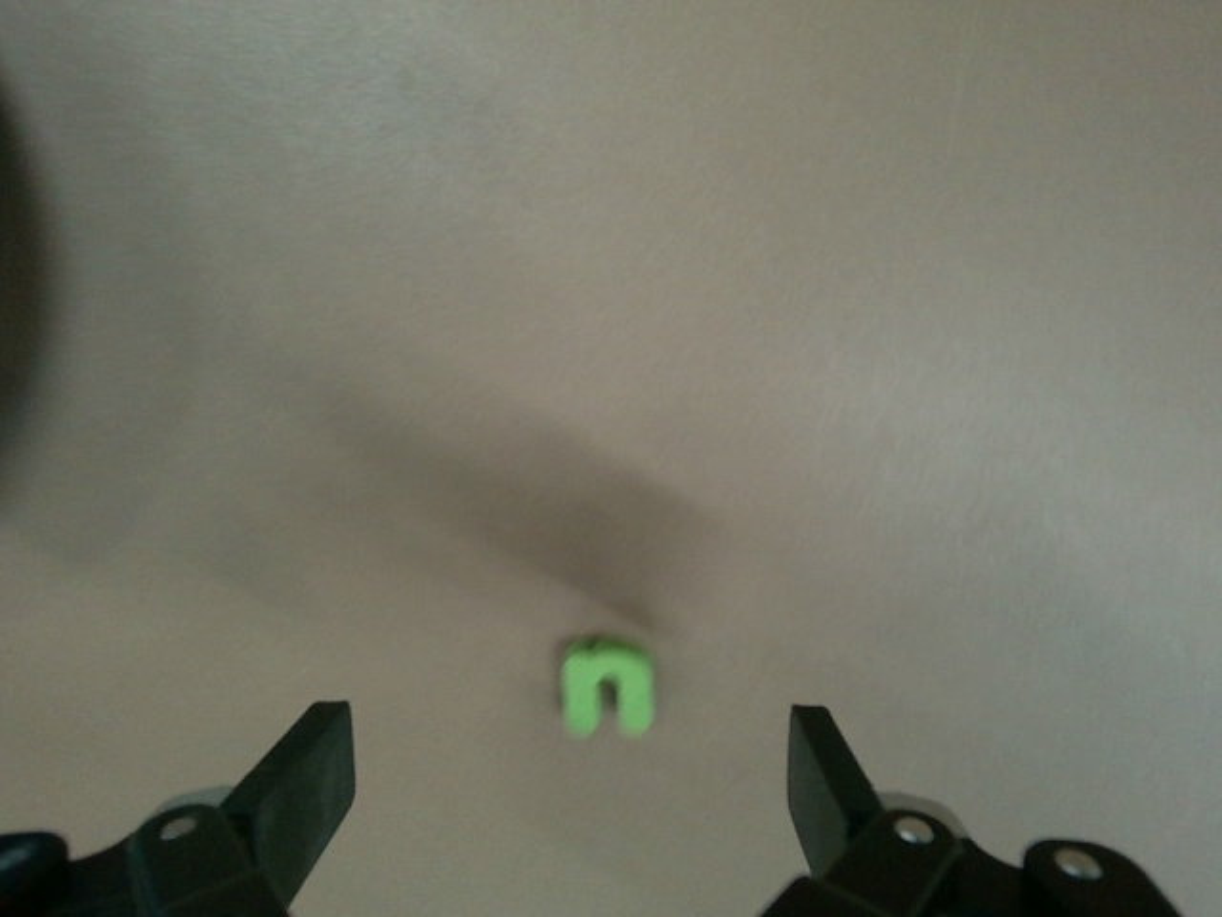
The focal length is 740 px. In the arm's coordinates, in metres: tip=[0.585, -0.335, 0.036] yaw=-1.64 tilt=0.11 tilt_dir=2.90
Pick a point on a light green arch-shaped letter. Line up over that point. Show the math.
Light green arch-shaped letter: at (600, 663)
Where the gripper would land: (580, 676)
Error right in the image ≈ 0.005 m
Error up in the image ≈ 0.003 m
Image right, in the arm's axes = (cos(yaw), sin(yaw)) = (cos(-1.64), sin(-1.64)) = (-0.069, -0.998)
Image up, in the arm's axes = (-sin(yaw), cos(yaw)) = (0.998, -0.069)
Move = error right * image right + error up * image up = 0.005 * (-0.069, -0.998) + 0.003 * (0.998, -0.069) = (0.003, -0.005) m
Target = tip + move = (0.585, -0.335) + (0.003, -0.005) = (0.588, -0.340) m
Distance to move = sqrt(0.003^2 + (-0.005)^2) = 0.006 m
Lined up before moving (within 0.02 m)? 0.006 < 0.02, so yes
